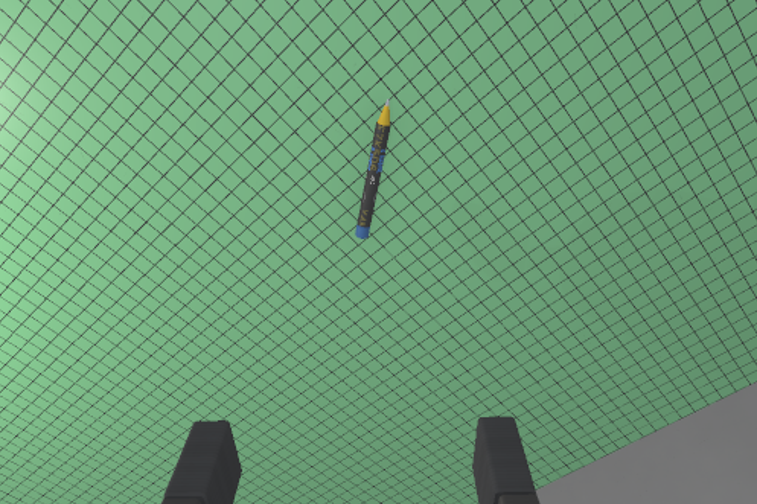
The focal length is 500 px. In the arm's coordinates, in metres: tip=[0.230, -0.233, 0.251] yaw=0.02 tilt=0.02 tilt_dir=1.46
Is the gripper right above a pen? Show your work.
Pen: pixel (373, 172)
Where the gripper would land: (370, 165)
Error right in the image ≈ 0.002 m
Error up in the image ≈ -0.006 m
Image right, in the arm's axes = (cos(yaw), sin(yaw)) = (cos(0.02), sin(0.02)) = (1.000, 0.020)
Image up, in the arm's axes = (-sin(yaw), cos(yaw)) = (-0.020, 1.000)
Move = error right × image right + error up × image up = 0.002 × (1.000, 0.020) + (-0.006) × (-0.020, 1.000) = (0.002, -0.006) m
New position = tip + move = (0.230, -0.233) + (0.002, -0.006) = (0.232, -0.239) m
Distance to move = √(0.002² + (-0.006)²) = 0.006 m
Lined up (within 0.02 m)? 0.006 < 0.02, so yes
